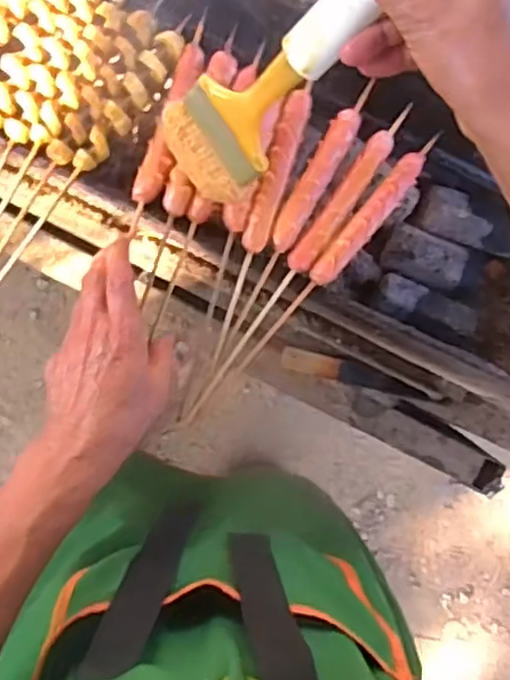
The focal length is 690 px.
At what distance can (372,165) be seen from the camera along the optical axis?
0.504 metres

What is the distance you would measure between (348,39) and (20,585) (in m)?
0.345

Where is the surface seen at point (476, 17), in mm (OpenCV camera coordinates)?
(94, -137, 280)

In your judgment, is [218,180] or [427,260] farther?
[427,260]

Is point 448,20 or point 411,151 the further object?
point 411,151

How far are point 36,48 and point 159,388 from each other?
0.863ft

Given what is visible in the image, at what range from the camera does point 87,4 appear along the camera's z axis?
482 millimetres

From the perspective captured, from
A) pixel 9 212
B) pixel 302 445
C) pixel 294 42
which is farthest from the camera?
pixel 302 445

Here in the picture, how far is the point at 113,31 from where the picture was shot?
489 millimetres

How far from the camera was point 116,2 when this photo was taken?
488 mm

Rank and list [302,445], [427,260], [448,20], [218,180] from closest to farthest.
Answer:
[448,20] → [218,180] → [427,260] → [302,445]

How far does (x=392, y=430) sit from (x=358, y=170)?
39.5 centimetres

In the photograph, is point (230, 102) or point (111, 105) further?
point (111, 105)

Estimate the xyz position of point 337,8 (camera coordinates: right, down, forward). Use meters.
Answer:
(0.042, -0.169, 0.334)

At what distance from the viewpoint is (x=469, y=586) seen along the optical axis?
1359 millimetres

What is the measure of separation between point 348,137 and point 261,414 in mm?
852

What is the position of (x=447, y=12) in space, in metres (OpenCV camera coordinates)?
(0.083, -0.141, 0.283)

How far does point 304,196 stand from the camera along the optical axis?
50.6cm

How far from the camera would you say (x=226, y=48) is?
499mm

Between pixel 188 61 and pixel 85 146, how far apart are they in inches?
3.88

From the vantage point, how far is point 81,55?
1.602 feet

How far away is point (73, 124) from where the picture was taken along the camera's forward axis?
491 mm

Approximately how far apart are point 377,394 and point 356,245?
1.056 feet
